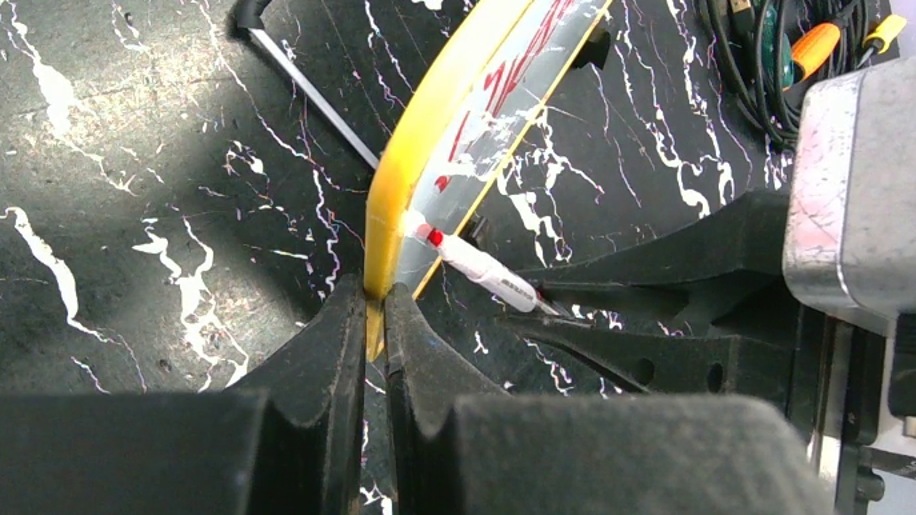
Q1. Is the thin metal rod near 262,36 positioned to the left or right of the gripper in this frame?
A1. left

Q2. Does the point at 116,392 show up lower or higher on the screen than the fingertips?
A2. lower

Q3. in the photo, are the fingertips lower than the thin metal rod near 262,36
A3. yes

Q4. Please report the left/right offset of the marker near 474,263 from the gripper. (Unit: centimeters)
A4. 3.1 cm right

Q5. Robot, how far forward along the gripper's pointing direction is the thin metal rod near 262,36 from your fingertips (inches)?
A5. 5.8 in

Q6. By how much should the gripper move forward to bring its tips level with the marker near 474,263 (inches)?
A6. 0.9 in

